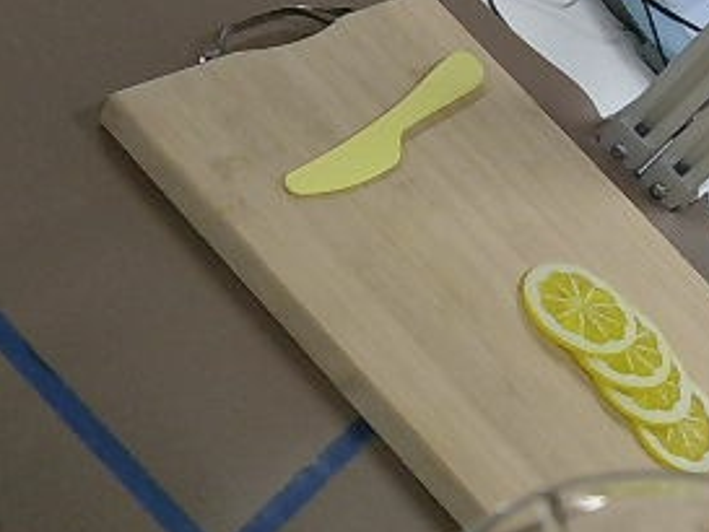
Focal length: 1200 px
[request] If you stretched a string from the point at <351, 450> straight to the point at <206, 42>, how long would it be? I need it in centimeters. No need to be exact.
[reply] 22 cm
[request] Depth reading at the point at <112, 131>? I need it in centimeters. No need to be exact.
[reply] 52 cm
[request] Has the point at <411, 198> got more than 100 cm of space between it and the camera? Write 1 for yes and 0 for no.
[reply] 0
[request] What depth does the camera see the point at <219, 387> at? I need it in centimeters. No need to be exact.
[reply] 47 cm
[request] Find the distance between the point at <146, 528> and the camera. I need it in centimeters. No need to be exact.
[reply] 42 cm
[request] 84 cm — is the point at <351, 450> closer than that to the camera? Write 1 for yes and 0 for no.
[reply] 1
